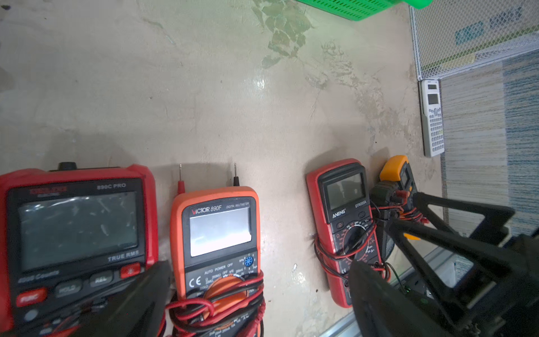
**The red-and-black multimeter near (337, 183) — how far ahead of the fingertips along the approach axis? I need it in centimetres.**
15.2 centimetres

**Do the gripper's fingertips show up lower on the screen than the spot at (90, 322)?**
No

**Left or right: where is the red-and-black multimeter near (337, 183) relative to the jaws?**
Right

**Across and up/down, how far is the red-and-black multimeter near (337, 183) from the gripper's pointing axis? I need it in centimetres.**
Right by 10.4 centimetres / down by 4.8 centimetres

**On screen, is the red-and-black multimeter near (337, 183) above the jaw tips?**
Yes

